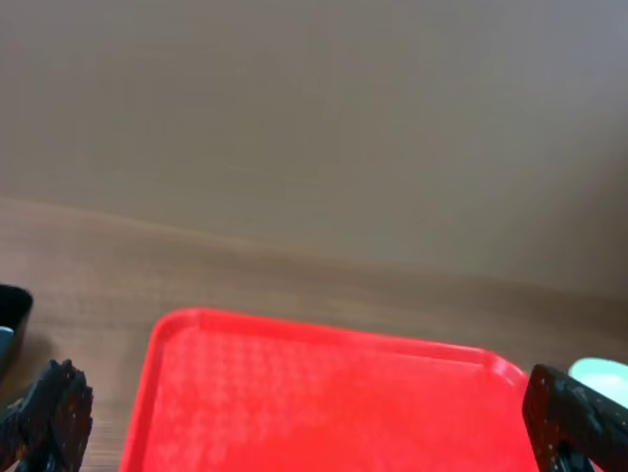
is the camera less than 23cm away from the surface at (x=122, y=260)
no
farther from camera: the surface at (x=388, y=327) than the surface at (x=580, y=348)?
no
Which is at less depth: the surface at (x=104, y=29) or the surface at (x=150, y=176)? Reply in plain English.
The surface at (x=104, y=29) is closer.
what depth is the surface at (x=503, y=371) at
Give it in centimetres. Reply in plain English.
I'd estimate 50.0cm.
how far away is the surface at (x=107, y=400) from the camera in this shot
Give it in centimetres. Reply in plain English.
Maybe 32.0cm.
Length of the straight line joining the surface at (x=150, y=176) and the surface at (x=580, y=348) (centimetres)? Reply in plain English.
Around 65.0cm.
